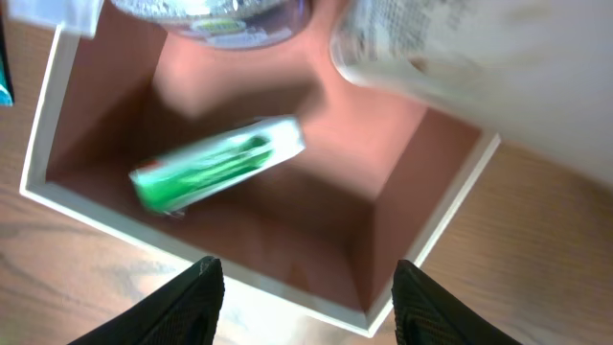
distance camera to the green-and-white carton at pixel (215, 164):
18 cm
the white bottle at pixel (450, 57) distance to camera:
7 cm
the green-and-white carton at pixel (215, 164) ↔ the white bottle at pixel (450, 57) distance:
14 cm
